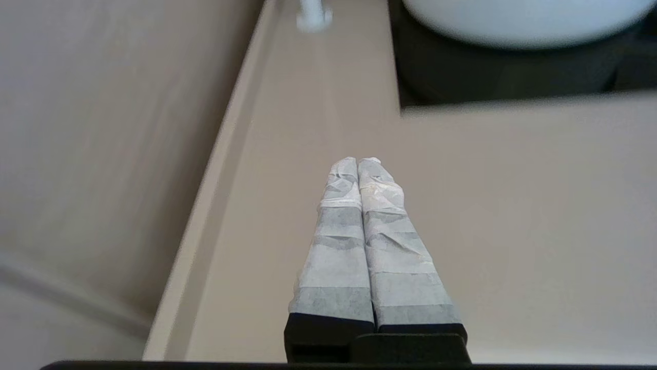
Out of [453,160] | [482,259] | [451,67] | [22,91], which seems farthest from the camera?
[451,67]

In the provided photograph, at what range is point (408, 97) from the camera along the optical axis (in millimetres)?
378

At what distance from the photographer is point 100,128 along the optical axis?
0.260 metres

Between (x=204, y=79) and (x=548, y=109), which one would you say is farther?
(x=204, y=79)

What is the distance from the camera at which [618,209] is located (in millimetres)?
268

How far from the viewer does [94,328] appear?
0.250m

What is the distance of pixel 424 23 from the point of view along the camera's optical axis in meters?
0.447

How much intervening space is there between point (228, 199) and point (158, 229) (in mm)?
71

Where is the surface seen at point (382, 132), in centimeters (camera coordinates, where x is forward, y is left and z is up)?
(35.5, -5.6, 6.1)

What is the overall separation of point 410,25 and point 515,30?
0.139 meters

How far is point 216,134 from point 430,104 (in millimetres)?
260

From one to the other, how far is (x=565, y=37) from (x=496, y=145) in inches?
6.60

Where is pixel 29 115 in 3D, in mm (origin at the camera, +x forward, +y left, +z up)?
(212, 192, 47)

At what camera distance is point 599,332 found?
0.730ft

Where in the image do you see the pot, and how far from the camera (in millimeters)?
(513, 20), 364 millimeters

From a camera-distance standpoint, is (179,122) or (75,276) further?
(179,122)

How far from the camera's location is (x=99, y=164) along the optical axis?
25.9 centimetres

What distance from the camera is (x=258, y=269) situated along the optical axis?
28.7 cm
